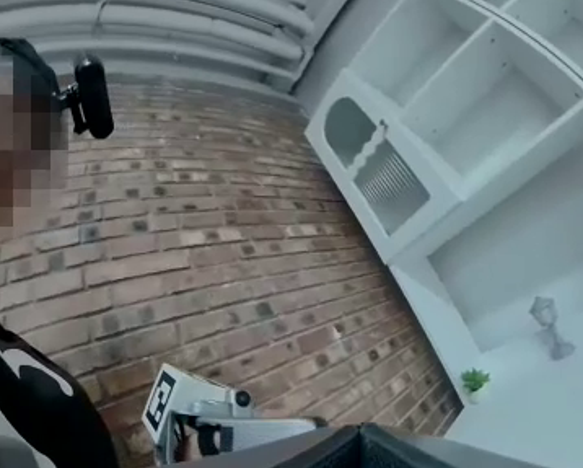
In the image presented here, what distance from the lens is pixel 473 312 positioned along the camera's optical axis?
702mm

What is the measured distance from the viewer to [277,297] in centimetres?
64.9

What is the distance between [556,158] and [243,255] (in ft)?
3.092

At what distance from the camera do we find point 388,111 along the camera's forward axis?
0.701 meters

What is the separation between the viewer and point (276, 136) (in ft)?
3.941

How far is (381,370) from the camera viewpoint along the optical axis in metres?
0.608

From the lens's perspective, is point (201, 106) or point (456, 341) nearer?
point (456, 341)

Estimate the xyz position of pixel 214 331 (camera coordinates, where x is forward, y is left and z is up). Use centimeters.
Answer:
(52.8, 18.0, -20.7)

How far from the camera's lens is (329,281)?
0.759m

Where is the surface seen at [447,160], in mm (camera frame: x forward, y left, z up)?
(768, -521, 287)

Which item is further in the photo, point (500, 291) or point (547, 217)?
point (500, 291)

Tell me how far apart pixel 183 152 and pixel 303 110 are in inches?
38.51

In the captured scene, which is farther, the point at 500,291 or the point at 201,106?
the point at 201,106

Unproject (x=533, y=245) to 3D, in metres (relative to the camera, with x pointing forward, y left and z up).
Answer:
(0.553, -0.750, 0.014)

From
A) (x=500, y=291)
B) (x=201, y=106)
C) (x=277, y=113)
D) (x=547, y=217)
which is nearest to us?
(x=547, y=217)

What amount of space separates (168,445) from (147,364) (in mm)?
336

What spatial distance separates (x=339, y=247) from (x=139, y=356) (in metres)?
0.680

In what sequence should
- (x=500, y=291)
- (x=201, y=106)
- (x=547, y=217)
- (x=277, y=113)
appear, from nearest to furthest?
(x=547, y=217), (x=500, y=291), (x=201, y=106), (x=277, y=113)

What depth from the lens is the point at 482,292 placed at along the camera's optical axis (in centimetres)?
68.0

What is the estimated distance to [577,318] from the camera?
0.370 metres

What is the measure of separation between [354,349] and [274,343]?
23.9 centimetres

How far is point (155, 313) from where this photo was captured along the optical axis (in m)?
0.506

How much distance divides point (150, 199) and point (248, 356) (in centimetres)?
49.8
